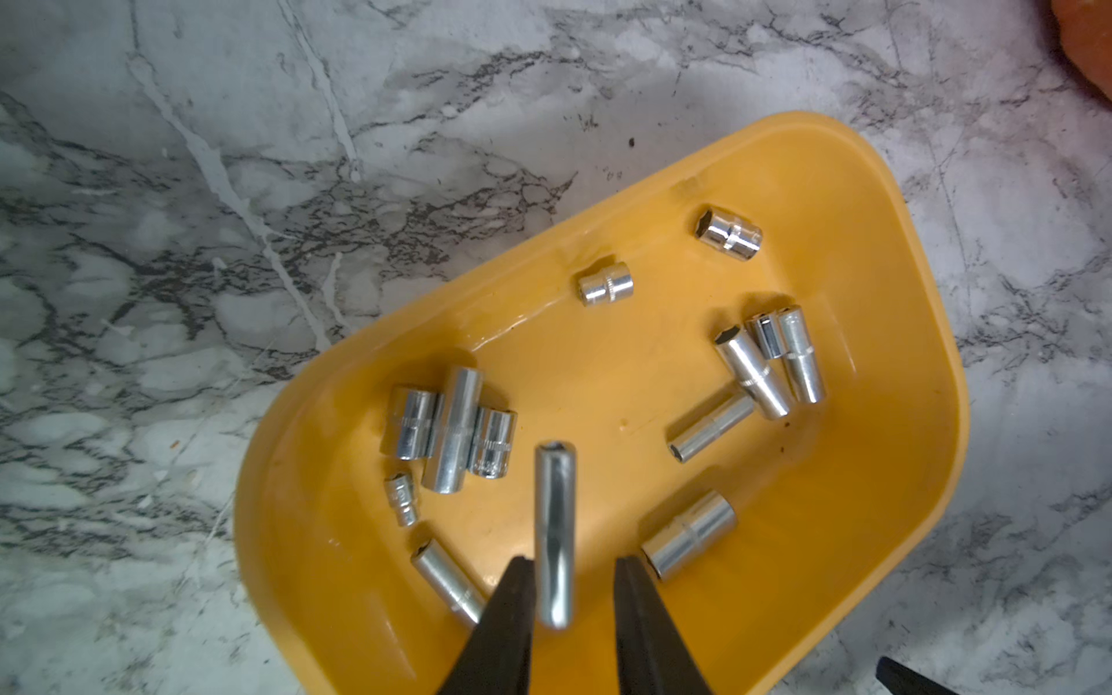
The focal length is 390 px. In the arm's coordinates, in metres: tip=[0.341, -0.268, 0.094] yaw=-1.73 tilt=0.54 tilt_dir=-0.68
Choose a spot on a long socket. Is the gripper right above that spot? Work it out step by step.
Long socket: at (554, 530)
Where the gripper would land: (554, 551)
Gap right in the image ≈ 0.000 m
Gap up in the image ≈ 0.005 m
Image right, in the arm's axes = (cos(yaw), sin(yaw)) = (cos(-1.73), sin(-1.73)) = (-0.159, -0.987)
Image up, in the arm's axes = (-sin(yaw), cos(yaw)) = (0.987, -0.159)
Move = gap right * image right + gap up * image up = 0.000 * (-0.159, -0.987) + 0.005 * (0.987, -0.159) = (0.005, -0.001) m
Goal = tip + move = (0.341, -0.268) + (0.005, -0.001) = (0.346, -0.269) m
Length of the move = sqrt(0.005^2 + (-0.001)^2) = 0.005 m
Lined up (within 0.02 m)? 0.005 < 0.02, so yes
